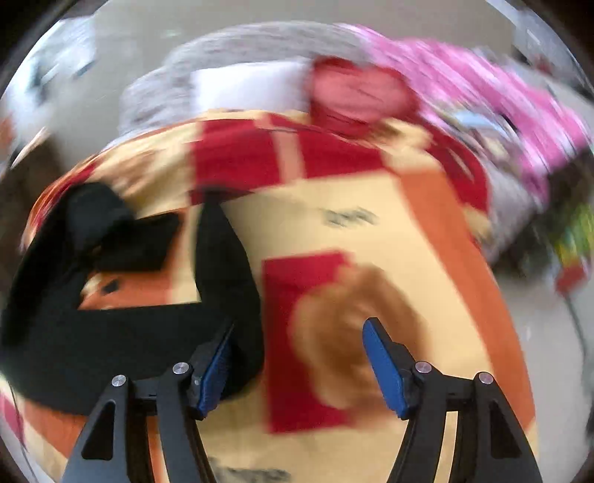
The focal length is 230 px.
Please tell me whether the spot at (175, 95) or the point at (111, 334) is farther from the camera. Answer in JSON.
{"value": "spot at (175, 95)"}
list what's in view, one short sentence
There's a patterned blanket, a black garment, a white pillow, a red cushion, pink patterned fabric, a grey cover and two gripper fingers with blue pads.
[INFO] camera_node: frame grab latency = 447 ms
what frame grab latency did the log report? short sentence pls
The frame grab latency was 447 ms.
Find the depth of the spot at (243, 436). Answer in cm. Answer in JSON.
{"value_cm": 11.6}
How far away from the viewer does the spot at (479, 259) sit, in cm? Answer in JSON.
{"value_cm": 19.9}
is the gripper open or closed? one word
Open
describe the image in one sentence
A wrist or gripper camera looks over a bed with a patterned blanket, a black garment lying on the left and some cushions at the far end.
